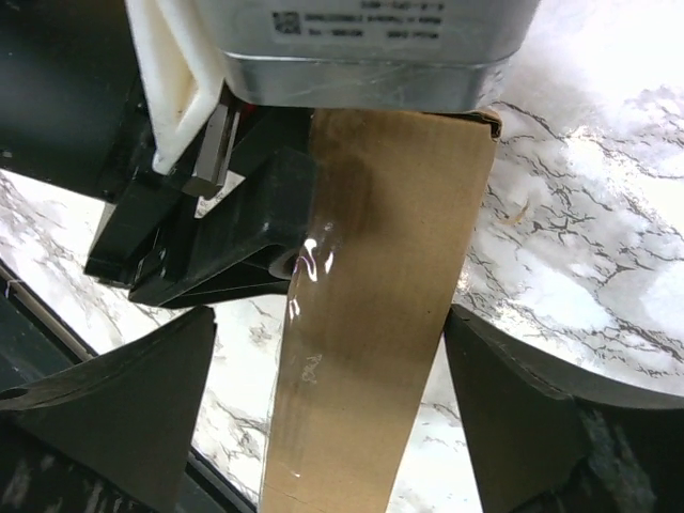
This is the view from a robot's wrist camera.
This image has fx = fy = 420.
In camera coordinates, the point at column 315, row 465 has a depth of 16.8 centimetres.
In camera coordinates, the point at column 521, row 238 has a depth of 20.5 centimetres.
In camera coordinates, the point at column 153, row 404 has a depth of 10.2 centimetres.
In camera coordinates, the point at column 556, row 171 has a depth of 19.0 centimetres.
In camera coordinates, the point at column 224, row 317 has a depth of 29.1 centimetres.
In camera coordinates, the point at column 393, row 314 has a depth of 13.6 centimetres.
